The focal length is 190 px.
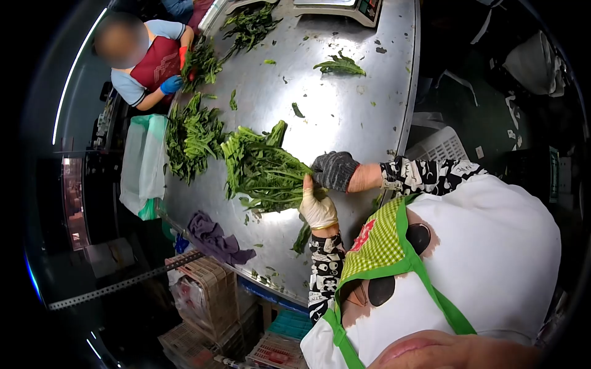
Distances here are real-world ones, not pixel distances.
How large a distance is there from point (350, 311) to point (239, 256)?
0.540 metres

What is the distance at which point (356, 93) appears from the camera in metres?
0.509

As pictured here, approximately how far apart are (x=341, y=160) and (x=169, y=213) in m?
0.927

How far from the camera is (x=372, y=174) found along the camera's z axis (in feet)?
1.158

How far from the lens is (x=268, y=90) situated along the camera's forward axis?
59.4cm

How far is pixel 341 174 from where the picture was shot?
35.8 cm

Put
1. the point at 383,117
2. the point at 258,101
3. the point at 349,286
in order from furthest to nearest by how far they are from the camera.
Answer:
the point at 258,101 → the point at 383,117 → the point at 349,286

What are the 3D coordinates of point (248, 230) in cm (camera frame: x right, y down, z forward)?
(-20.8, 15.6, 64.5)

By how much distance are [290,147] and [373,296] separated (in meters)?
0.485

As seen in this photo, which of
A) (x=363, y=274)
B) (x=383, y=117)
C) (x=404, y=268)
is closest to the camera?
(x=404, y=268)

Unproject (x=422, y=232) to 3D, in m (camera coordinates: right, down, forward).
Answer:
(0.149, 0.059, 0.204)

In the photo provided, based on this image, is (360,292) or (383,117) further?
(383,117)

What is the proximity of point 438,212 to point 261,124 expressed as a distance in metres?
0.575

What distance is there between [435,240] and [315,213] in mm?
247

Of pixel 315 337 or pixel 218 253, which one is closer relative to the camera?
pixel 315 337

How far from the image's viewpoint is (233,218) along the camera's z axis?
0.660 m

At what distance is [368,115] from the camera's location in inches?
19.89

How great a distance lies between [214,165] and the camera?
67.8 cm

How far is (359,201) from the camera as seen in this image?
549mm

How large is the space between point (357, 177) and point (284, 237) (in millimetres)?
358

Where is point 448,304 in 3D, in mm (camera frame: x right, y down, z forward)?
(132, 109, 111)

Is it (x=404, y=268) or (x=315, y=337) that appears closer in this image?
(x=404, y=268)

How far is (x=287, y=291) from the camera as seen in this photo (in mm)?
610
